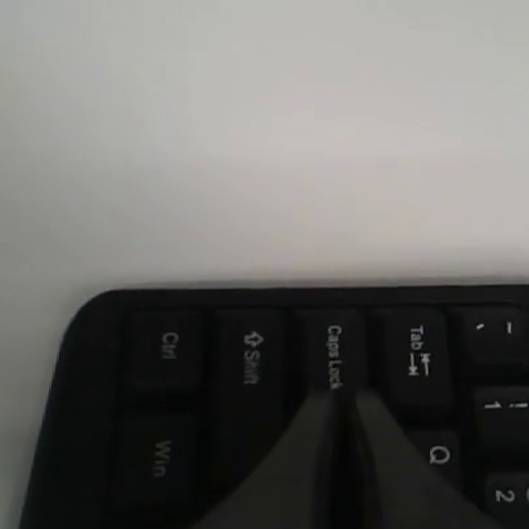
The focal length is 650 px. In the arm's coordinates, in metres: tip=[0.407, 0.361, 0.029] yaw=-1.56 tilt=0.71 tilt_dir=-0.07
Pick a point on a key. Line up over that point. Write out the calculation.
Key: at (248, 389)
Spot straight below the gripper: (325, 485)
Offset right in the picture ≈ -0.019 m
Offset up in the picture ≈ 0.019 m
Picture right, in the arm's axes = (cos(yaw), sin(yaw)) = (cos(-1.56), sin(-1.56)) = (0.011, -1.000)
Picture up, in the arm's axes = (-sin(yaw), cos(yaw)) = (1.000, 0.011)
Move = offset right × picture right + offset up × picture up = -0.019 × (0.011, -1.000) + 0.019 × (1.000, 0.011) = (0.019, 0.019) m
Target = tip + move = (0.407, 0.361) + (0.019, 0.019) = (0.426, 0.380) m
Distance to move = √(0.019² + 0.019²) = 0.027 m
Lined up before moving (within 0.02 m)? 0.027 ≥ 0.02, so no
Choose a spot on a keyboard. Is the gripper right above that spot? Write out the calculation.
Keyboard: at (521, 388)
Spot straight below the gripper: (325, 485)
Offset right in the picture ≈ 0.043 m
Offset up in the picture ≈ 0.021 m
Picture right, in the arm's axes = (cos(yaw), sin(yaw)) = (cos(-1.56), sin(-1.56)) = (0.011, -1.000)
Picture up, in the arm's axes = (-sin(yaw), cos(yaw)) = (1.000, 0.011)
Move = offset right × picture right + offset up × picture up = 0.043 × (0.011, -1.000) + 0.021 × (1.000, 0.011) = (0.021, -0.043) m
Target = tip + move = (0.407, 0.361) + (0.021, -0.043) = (0.428, 0.318) m
Distance to move = √(0.021² + (-0.043)²) = 0.048 m
Lined up (within 0.02 m)? 0.048 ≥ 0.02, so no
